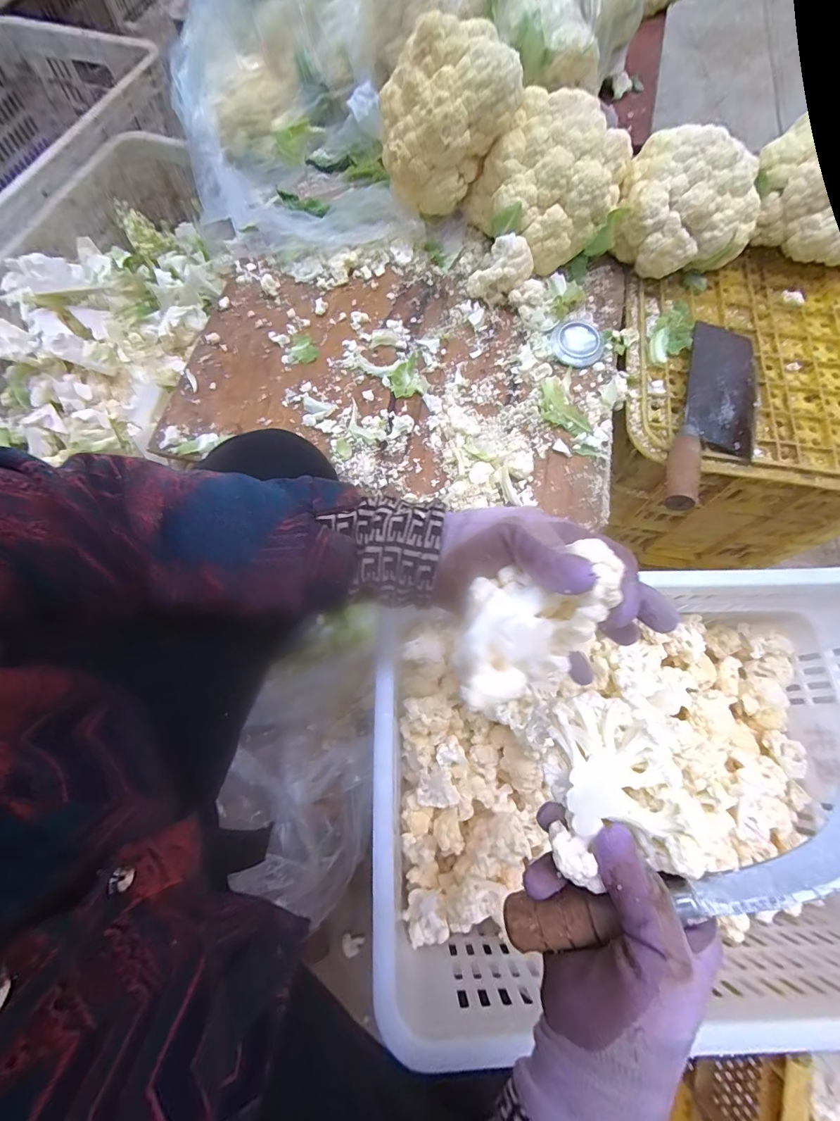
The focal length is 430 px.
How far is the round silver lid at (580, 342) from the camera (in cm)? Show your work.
Edges: (550, 345), (604, 345)
Actual span ≈ 6.4 cm
Span in the image = 604 - 550 = 54 px
Distance from the camera = focal length × actual span / span in the image = 430 × 6.4 / 54 = 51.0 cm
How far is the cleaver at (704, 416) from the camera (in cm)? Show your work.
Edges: (723, 327), (686, 511)
Actual span ≈ 20.8 cm
Span in the image = √((723 - 686)² + (511 - 327)²) = 188 px
Distance from the camera = focal length × actual span / span in the image = 430 × 20.8 / 188 = 47.6 cm
